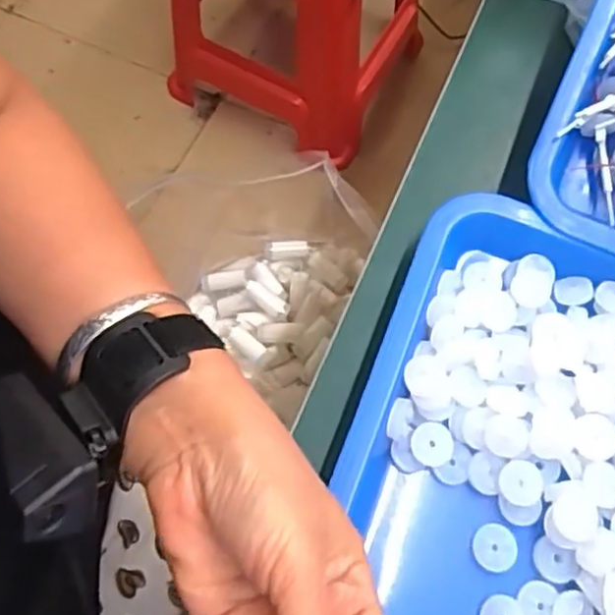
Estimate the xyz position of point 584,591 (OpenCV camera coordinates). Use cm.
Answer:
(13.1, 13.1, 33.6)

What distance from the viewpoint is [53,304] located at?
0.979 ft

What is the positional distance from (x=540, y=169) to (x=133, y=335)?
0.24 m

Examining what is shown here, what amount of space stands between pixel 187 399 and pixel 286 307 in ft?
1.39

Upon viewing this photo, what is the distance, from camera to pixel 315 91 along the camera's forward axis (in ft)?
3.52

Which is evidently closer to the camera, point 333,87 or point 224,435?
point 224,435

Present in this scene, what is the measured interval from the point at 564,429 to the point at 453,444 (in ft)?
0.18

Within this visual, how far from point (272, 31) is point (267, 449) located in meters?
1.35

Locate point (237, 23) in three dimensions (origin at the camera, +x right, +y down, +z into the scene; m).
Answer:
(-0.161, -0.658, 1.463)

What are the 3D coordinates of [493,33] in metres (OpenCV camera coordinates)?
(0.137, -0.201, 0.462)

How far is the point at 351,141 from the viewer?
1.15 metres

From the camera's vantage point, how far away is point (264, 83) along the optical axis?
1.09 metres

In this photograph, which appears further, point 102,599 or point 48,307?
point 102,599

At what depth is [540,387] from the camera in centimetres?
34.8

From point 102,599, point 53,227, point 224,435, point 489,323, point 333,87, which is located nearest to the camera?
point 224,435

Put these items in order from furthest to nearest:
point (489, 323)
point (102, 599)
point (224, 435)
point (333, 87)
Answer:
point (333, 87) > point (102, 599) > point (489, 323) > point (224, 435)

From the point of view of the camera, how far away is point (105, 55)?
1.27 m

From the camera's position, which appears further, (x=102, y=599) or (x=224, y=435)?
(x=102, y=599)

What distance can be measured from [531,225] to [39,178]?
25.9 centimetres

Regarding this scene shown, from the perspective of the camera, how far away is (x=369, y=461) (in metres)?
0.36

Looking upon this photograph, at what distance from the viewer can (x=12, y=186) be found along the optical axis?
30.7 centimetres

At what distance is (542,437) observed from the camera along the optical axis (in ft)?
1.12

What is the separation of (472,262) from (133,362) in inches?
7.74
